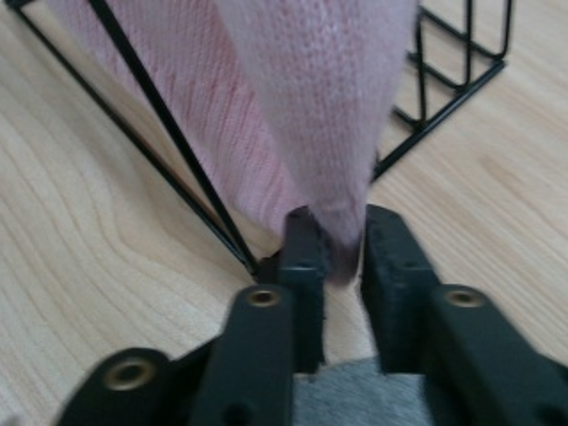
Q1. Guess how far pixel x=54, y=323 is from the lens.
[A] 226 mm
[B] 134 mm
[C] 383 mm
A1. B

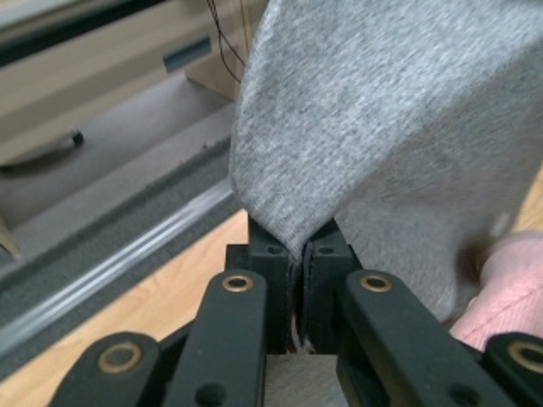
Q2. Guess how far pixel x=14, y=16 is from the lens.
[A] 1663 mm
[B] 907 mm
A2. B

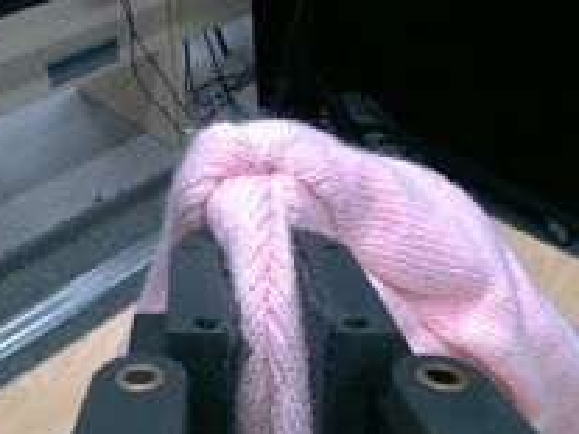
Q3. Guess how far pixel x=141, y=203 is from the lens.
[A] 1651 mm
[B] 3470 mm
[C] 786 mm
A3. A

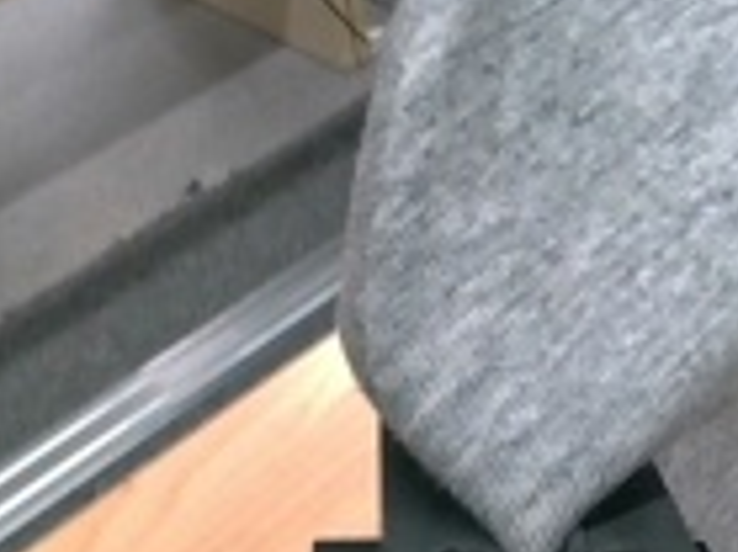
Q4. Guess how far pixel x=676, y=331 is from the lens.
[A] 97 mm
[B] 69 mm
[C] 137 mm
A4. A

